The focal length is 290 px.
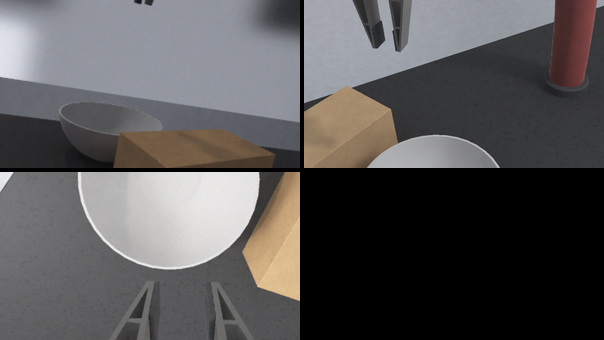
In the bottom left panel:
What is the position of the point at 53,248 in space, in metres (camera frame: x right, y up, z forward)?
(-0.142, 0.011, 0.439)

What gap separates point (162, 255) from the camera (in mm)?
367

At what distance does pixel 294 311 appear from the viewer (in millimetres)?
448

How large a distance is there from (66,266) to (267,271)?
29.4 cm

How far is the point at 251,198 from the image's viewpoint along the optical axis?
310 mm

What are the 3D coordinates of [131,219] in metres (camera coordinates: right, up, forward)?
(-0.024, 0.049, 0.380)

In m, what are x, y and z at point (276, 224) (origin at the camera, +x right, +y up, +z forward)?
(0.151, 0.038, 0.329)

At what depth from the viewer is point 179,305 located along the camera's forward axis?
0.46m

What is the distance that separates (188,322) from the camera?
1.569ft

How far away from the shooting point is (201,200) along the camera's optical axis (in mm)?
376

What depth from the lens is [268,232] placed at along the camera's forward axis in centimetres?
34.5

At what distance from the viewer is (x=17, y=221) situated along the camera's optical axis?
42.4 cm

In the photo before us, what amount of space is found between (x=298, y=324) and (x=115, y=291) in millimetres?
308

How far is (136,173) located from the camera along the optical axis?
37.1 cm
